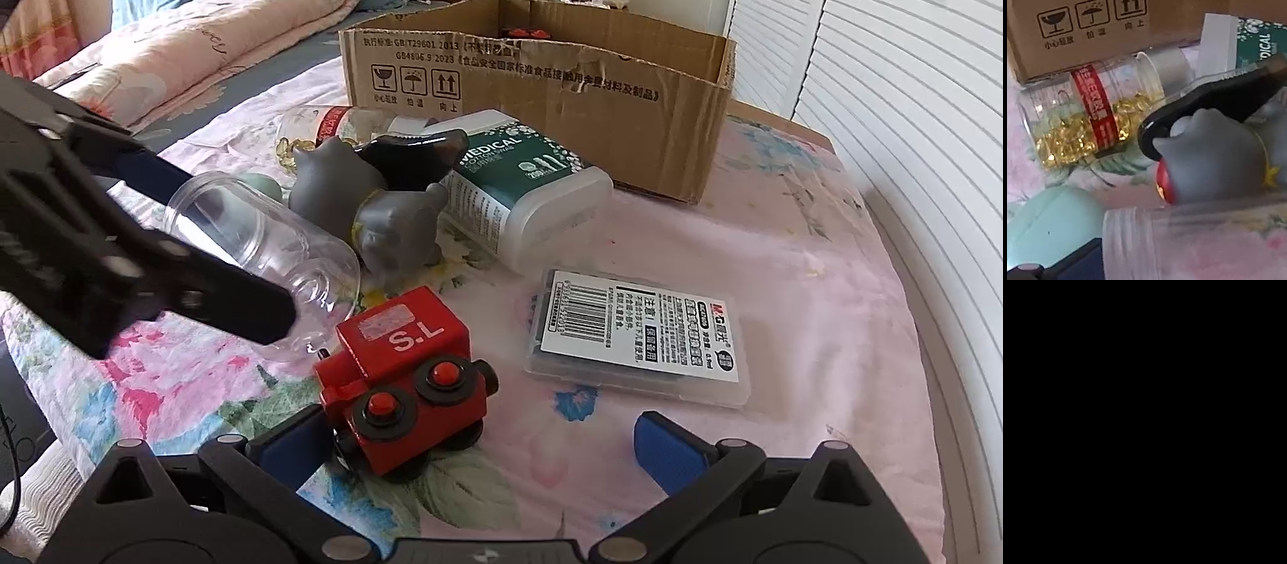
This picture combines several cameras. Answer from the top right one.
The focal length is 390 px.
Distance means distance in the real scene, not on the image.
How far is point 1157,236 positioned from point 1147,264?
0.010 m

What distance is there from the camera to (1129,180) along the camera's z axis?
209 mm

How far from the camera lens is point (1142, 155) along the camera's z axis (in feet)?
0.716

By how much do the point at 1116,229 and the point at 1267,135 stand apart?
0.084m

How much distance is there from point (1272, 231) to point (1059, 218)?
93 mm

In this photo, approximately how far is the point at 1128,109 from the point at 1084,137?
2.6 cm

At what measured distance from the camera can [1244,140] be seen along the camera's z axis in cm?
16.4

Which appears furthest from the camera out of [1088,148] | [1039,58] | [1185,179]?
[1039,58]

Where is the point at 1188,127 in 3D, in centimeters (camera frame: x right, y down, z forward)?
(1.7, -0.5, 16.2)

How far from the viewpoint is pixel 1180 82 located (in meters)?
0.202

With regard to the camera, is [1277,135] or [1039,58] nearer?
[1277,135]

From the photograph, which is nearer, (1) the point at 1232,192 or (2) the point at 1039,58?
(1) the point at 1232,192

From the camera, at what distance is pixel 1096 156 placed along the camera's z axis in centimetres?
22.0

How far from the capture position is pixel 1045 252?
16.3 centimetres

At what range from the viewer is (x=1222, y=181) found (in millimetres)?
161

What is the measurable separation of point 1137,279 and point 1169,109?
85 mm

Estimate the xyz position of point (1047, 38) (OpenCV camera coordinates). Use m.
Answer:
(-0.065, -0.063, 0.239)

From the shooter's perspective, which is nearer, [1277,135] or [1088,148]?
[1277,135]

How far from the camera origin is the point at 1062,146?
19.4 cm

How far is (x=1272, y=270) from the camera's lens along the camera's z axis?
5.08 inches

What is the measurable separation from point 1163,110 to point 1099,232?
6.3 cm

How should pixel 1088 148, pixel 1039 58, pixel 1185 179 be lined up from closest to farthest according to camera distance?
pixel 1185 179 < pixel 1088 148 < pixel 1039 58

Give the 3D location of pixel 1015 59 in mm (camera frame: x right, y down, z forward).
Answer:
(-87, -51, 243)
